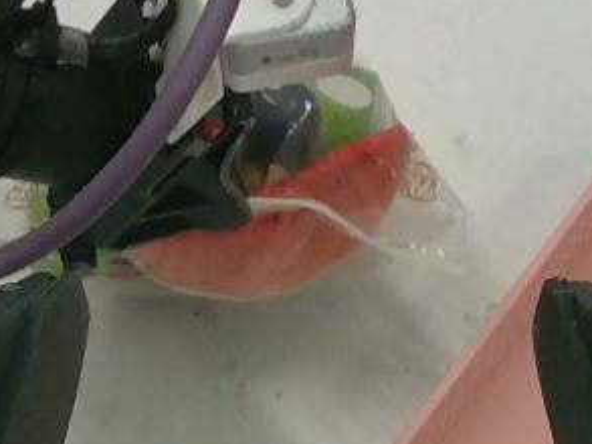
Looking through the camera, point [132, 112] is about 300mm away.
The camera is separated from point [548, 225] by 566mm.
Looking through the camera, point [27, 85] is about 279mm away.
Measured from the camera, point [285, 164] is 424mm away.
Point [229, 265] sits 420mm from the camera.
